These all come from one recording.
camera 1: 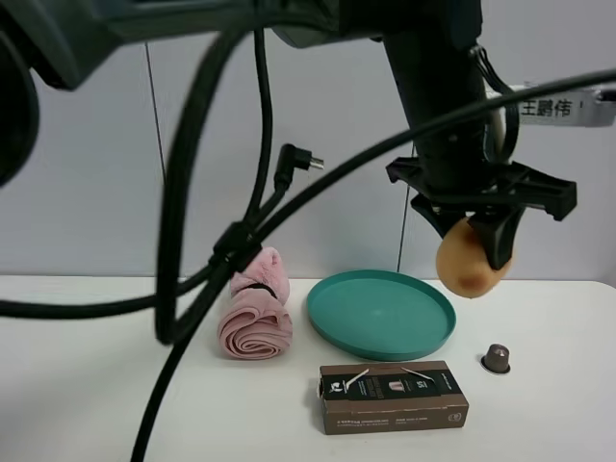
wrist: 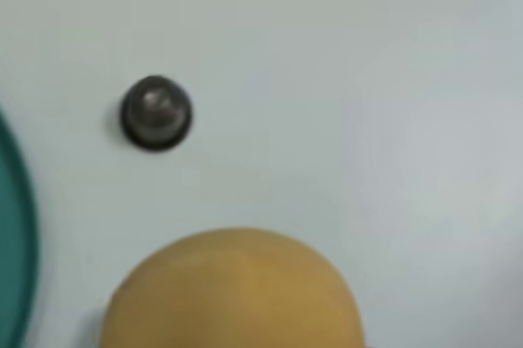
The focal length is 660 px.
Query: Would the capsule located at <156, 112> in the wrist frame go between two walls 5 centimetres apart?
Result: yes
